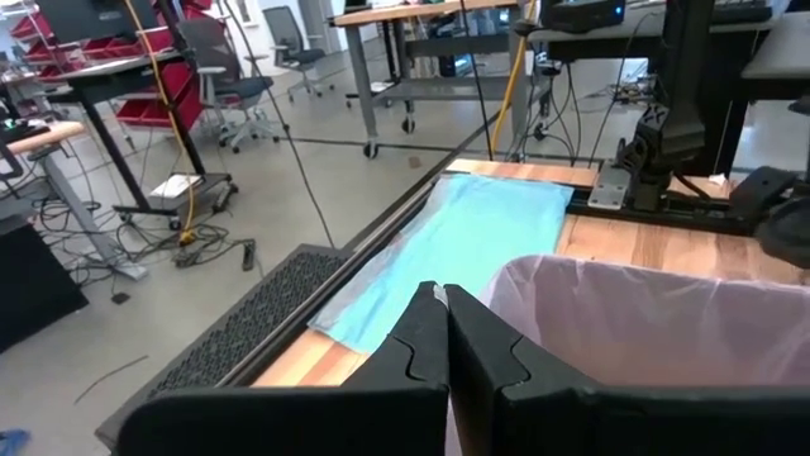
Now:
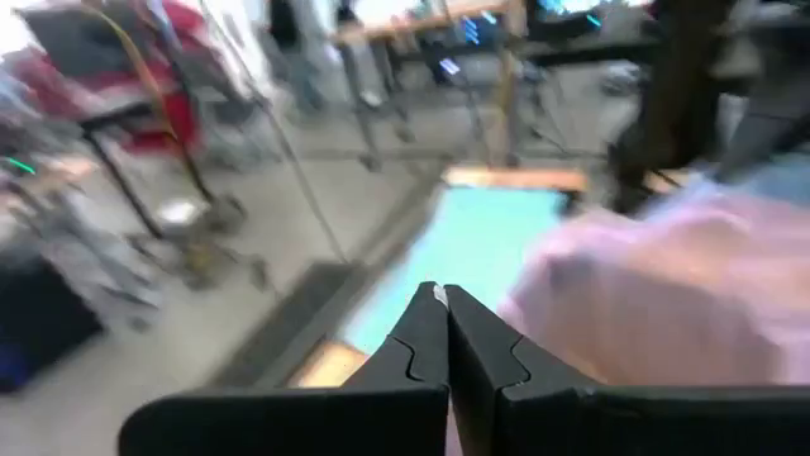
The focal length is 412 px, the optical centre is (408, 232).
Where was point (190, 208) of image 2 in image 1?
[181, 183]
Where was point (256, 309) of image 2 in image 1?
[241, 290]
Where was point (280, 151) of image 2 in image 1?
[279, 132]
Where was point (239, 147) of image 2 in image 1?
[238, 125]
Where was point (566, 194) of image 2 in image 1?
[571, 189]
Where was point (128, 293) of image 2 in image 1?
[110, 264]
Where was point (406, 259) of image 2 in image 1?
[398, 247]
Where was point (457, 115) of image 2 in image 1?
[462, 108]
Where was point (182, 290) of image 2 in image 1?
[167, 266]
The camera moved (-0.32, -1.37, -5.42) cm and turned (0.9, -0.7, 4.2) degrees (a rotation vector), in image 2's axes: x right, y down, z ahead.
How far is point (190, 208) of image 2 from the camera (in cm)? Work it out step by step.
Same point in image 1: (181, 183)
Lens distortion: small
Without the rotation = (181, 183) rotated by (-0.9, 0.7, -4.2) degrees = (185, 206)
Disparity in x = 185 − 190 = -5 px, too small to triangulate
Depth by eye ≈ 304.0 cm
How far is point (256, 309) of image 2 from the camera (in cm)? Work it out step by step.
Same point in image 1: (241, 290)
Lens distortion: small
Without the rotation = (241, 290) rotated by (-0.9, 0.7, -4.2) degrees = (251, 308)
Disparity in x = 251 − 256 = -5 px, too small to triangulate
Depth by eye ≈ 212.5 cm
